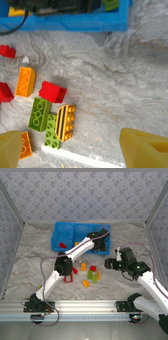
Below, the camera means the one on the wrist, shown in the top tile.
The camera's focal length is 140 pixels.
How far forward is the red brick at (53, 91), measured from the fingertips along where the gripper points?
153 millimetres
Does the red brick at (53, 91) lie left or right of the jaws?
Left
